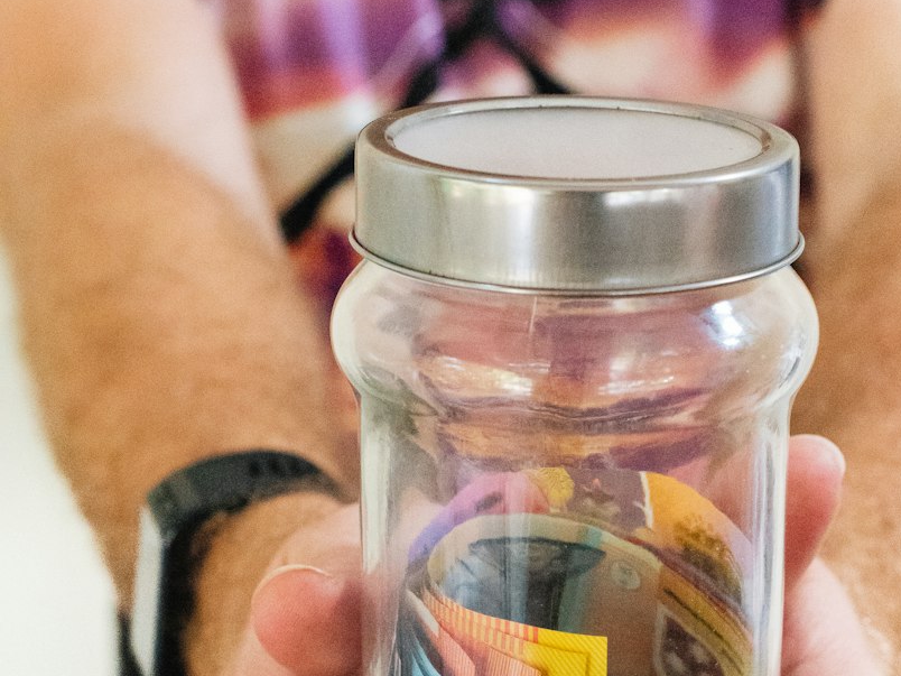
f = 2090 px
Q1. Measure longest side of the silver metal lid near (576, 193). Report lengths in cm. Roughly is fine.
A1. 9 cm

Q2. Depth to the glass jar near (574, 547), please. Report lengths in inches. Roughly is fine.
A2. 18 in

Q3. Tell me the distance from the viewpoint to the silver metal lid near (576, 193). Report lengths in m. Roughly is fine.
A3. 0.40 m

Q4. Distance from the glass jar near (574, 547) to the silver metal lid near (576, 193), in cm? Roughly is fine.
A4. 8 cm

